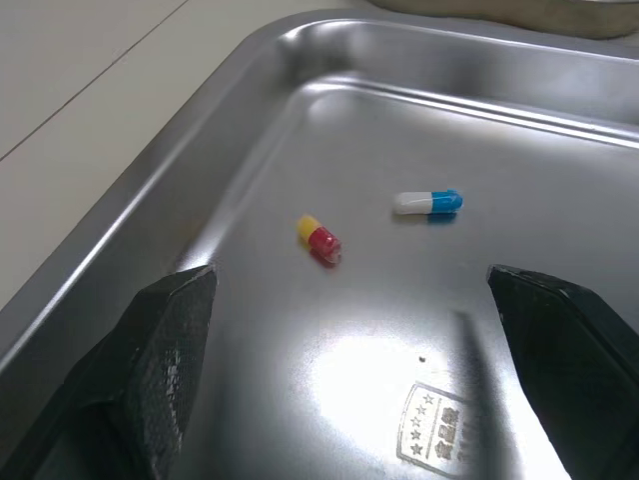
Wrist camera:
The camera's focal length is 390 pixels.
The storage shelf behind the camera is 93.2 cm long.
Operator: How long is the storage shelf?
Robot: The storage shelf is 93.2 cm long.
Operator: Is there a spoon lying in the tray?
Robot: No, there isn't.
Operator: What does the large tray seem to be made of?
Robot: Shiny metal, likely stainless steel
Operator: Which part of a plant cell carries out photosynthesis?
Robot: The chloroplast
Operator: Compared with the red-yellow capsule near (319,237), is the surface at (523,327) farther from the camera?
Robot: No
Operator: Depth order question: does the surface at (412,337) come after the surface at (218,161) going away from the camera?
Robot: No
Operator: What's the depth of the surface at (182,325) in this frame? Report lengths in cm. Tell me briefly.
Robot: The camera is 7.5 centimeters from the surface at (182,325).
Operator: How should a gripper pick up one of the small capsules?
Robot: Close on it slowly and gently around its middle so it isn't crushed or sent rolling.
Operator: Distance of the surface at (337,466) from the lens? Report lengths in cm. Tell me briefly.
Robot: 9.5 centimeters.
